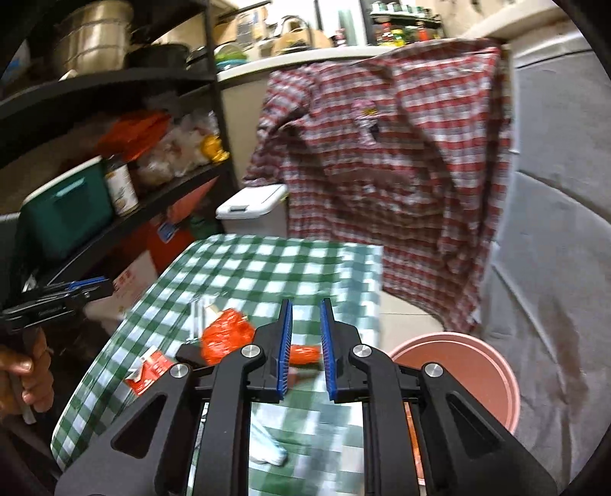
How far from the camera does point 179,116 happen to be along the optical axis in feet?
2.451

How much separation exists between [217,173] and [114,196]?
0.420 meters

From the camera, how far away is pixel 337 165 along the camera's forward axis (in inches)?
28.27

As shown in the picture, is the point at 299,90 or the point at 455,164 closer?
the point at 455,164

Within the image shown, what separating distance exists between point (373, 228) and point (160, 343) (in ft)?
2.265

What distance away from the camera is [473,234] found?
410 mm

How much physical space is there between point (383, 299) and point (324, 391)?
0.586m

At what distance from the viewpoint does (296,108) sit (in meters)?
0.664

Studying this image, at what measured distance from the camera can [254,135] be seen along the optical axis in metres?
0.783

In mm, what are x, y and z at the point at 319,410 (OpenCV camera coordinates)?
(16, 185, 224)

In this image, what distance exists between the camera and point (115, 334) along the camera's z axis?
0.326 metres

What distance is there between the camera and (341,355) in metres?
0.075

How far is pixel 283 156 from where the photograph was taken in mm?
782

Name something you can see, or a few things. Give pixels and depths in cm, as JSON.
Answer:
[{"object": "red carton", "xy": [148, 372], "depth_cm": 22.5}, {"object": "orange plastic bag", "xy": [225, 335], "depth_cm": 23.4}, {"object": "pink bucket", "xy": [469, 374], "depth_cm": 29.6}, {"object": "green checked cloth", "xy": [267, 267], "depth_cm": 47.6}, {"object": "white lidded bin", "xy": [252, 202], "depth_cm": 72.1}, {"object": "white tissue", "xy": [267, 446], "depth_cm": 18.4}]

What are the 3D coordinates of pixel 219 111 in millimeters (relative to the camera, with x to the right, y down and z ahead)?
(-325, -528, 735)

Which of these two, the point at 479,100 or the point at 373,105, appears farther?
the point at 373,105

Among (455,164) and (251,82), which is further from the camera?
(251,82)

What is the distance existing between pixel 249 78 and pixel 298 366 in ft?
2.913
